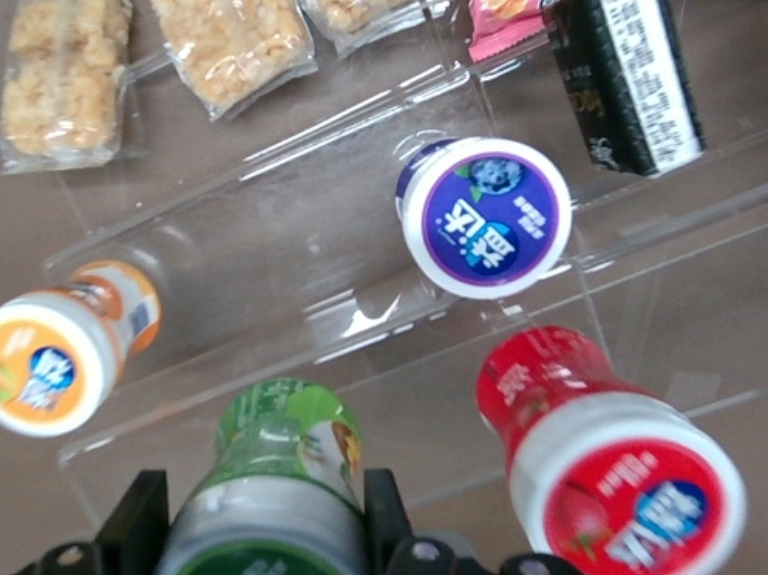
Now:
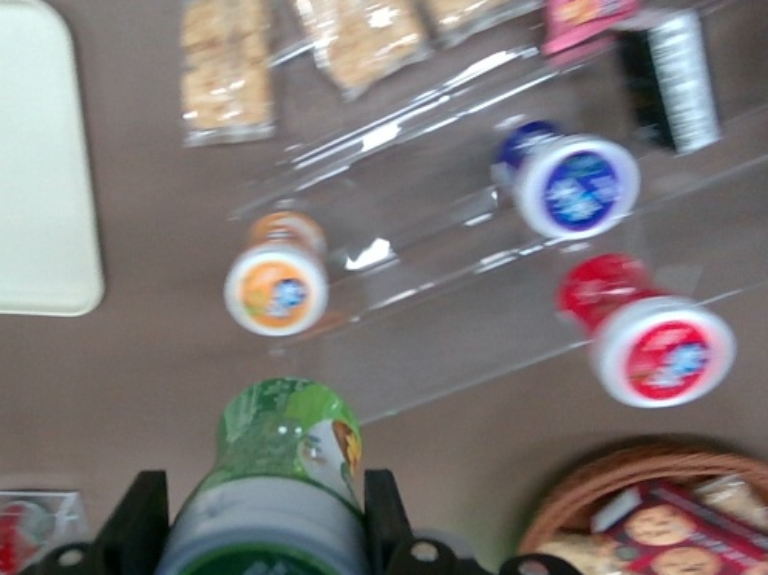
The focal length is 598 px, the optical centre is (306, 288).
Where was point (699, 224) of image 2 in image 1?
[694, 303]
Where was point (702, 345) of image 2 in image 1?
[695, 489]
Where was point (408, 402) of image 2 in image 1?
hidden
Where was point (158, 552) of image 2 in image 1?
on the gripper
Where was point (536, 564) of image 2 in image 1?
on the gripper
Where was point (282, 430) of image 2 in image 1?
moved
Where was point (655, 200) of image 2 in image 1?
[634, 268]
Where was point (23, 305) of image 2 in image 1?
out of view
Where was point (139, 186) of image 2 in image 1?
out of view
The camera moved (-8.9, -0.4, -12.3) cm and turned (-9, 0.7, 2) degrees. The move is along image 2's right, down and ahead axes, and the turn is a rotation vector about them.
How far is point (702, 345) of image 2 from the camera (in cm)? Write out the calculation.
Match in image 1: (695, 489)
Lens distortion: small
Corrected for the turn = (695, 489) rotated by (9, -0.7, -2) degrees = (675, 375)
Shift in y = 375 - 345 = 30 px
Pixels from centre = 375 - 288 = 87 px
Depth = (focal length * move down - pixels from centre * move ahead) / shift = (598 * (-0.4) - 87 * (-12.3)) / 30 = (-239.2 - (-1070.1)) / 30 = 830.9 / 30 = 27.7 cm
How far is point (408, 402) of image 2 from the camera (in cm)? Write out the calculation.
Match in image 1: hidden, so can't triangulate
Depth: about 57.2 cm
